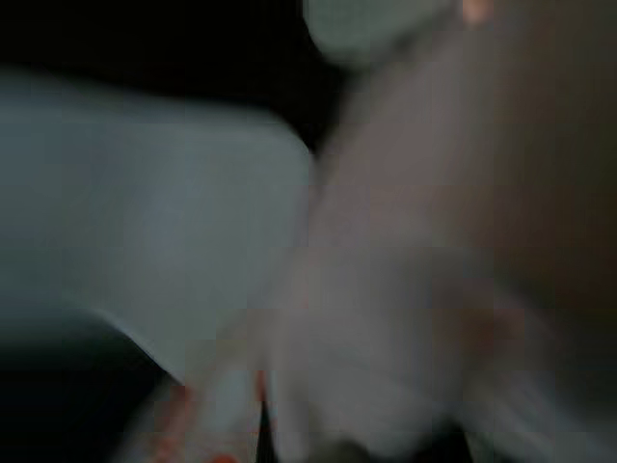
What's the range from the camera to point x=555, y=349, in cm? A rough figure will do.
Its depth is about 7 centimeters.

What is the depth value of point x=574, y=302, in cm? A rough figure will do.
8 centimeters.

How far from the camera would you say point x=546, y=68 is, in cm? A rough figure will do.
Estimated at 9 centimeters.

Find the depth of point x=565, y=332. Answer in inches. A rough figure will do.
Maybe 3 inches.

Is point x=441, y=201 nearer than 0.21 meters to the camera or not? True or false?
True

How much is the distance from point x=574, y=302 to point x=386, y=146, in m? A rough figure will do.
The distance is about 0.05 meters.

